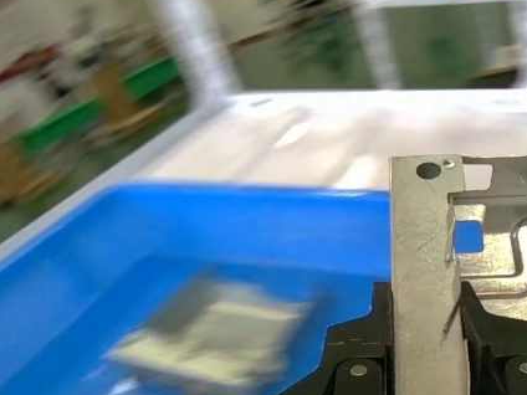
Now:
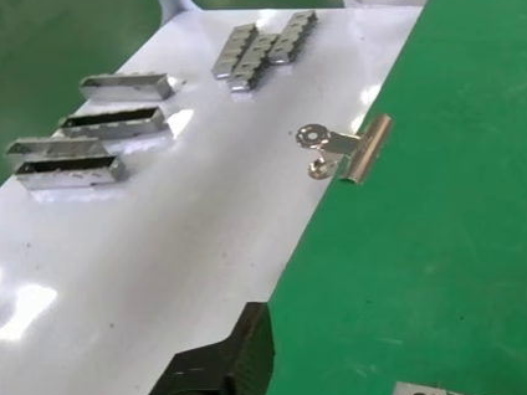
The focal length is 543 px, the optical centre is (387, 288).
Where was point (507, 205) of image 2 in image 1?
out of view
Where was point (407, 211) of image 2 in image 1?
out of view
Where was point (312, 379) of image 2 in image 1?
out of view
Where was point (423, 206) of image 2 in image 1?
out of view
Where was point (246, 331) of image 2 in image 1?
on the gripper
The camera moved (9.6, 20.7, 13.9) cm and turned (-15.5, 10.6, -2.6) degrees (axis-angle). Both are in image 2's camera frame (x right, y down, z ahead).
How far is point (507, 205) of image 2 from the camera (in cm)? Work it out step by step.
Match in image 1: out of view, so can't triangulate
Depth ≈ 34.7 cm
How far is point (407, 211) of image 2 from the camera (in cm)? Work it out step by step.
Match in image 1: out of view, so can't triangulate
Depth ≈ 35.6 cm
